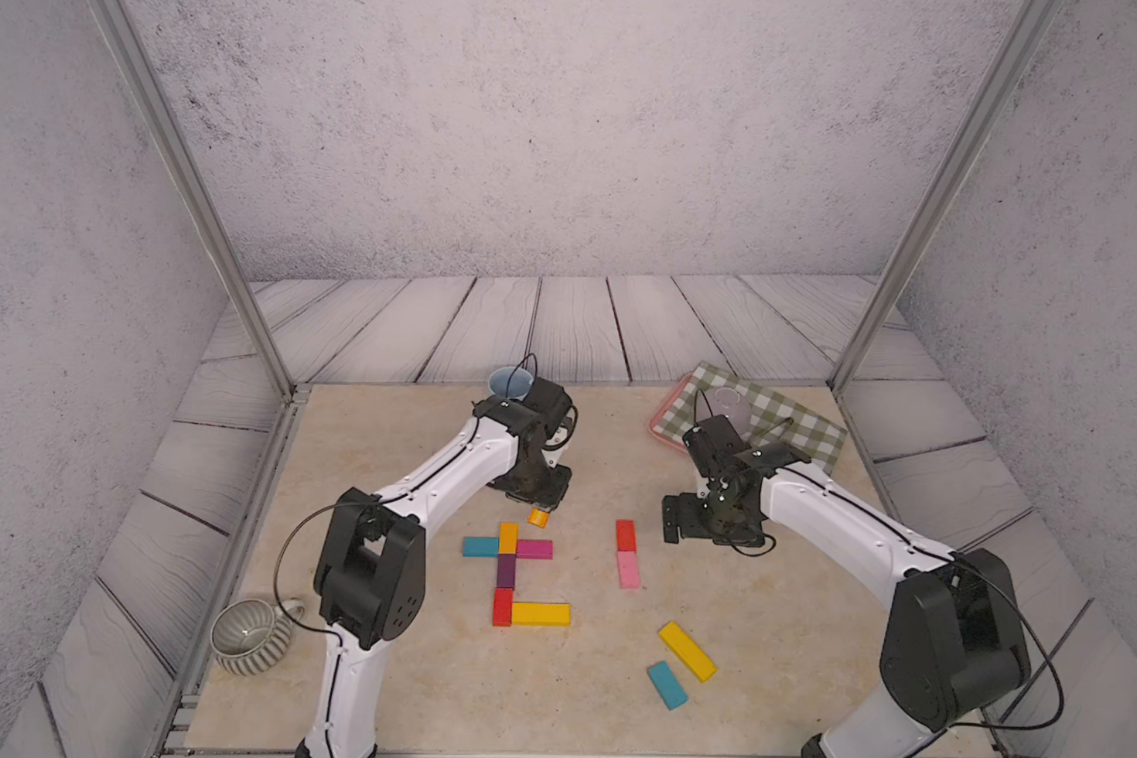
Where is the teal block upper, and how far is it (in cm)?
(473, 545), 98.1 cm
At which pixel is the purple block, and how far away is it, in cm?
(506, 562), 96.2 cm
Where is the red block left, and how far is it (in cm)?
(502, 598), 93.3 cm
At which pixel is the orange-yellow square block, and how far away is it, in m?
(508, 528), 1.005 m
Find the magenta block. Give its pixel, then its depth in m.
(528, 549), 0.984 m
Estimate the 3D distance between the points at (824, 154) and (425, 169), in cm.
62.6
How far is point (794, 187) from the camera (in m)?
0.95
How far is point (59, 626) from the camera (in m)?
0.67
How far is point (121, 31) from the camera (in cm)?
75.8
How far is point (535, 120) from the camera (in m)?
0.88
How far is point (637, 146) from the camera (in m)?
0.91
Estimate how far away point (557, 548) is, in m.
0.98
